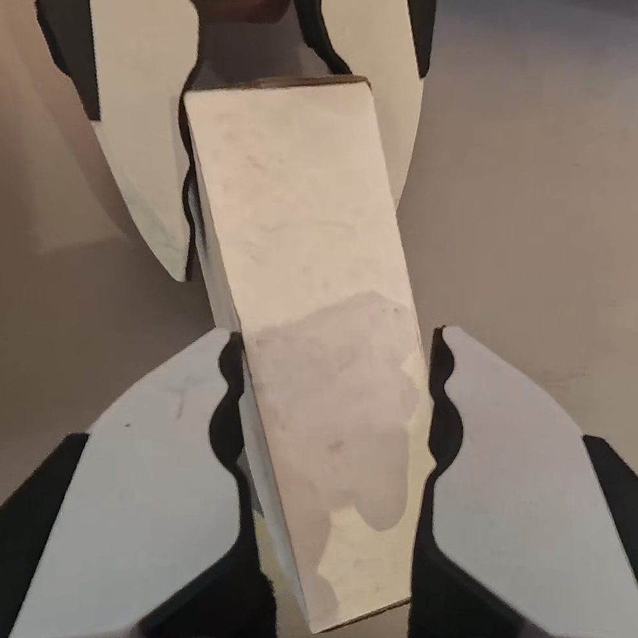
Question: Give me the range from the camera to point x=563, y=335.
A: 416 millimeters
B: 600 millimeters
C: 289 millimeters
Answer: C: 289 millimeters

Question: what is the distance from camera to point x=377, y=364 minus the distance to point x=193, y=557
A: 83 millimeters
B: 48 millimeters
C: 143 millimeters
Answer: A: 83 millimeters

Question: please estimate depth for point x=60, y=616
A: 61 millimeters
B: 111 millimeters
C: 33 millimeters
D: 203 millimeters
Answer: A: 61 millimeters

